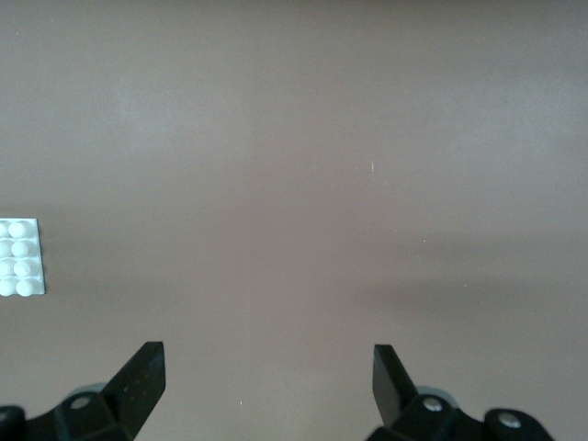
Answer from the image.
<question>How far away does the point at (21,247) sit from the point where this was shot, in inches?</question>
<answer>22.5 inches.</answer>
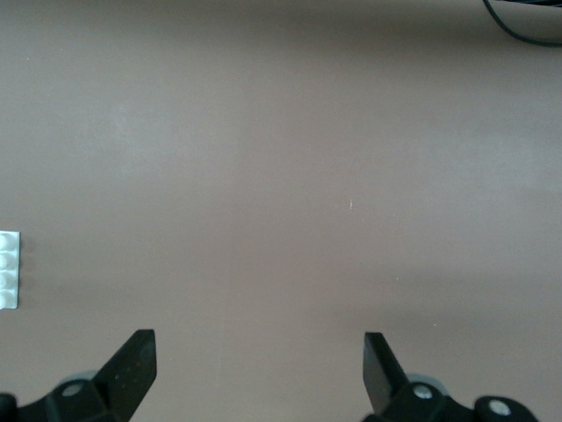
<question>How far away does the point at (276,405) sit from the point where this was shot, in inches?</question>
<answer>23.5 inches.</answer>
